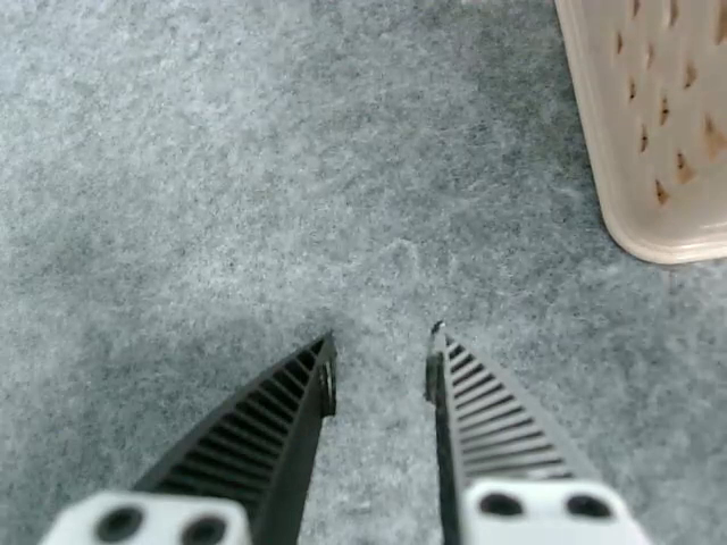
Measured from the camera, the point at [249, 259] is 18.8cm away.
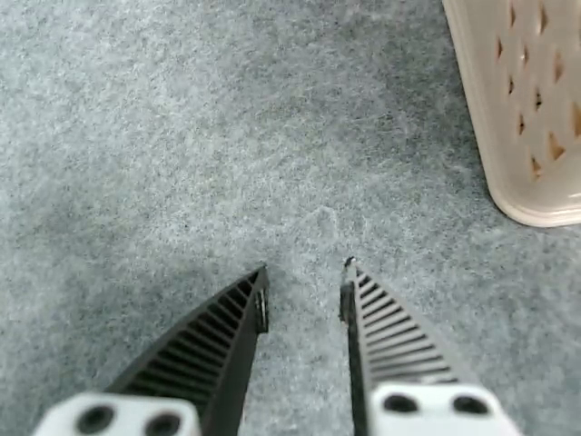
Measured from the camera, the point at [169, 296] is 17.7cm away.
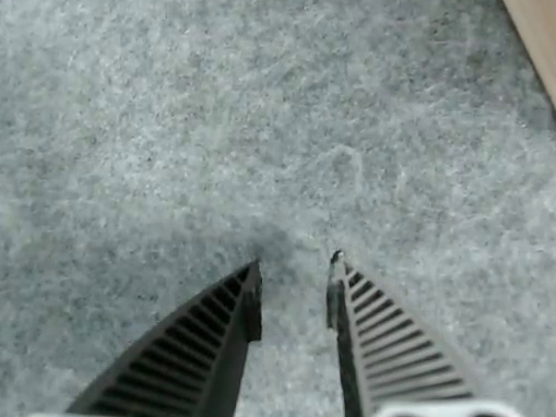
Measured from the camera, the point at [447, 312] is 14.1cm away.
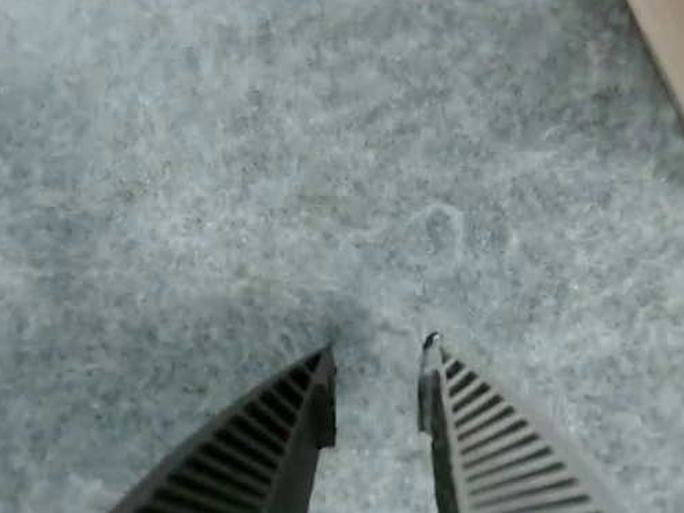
Measured from the camera, the point at [2, 7] is 18.6cm away.
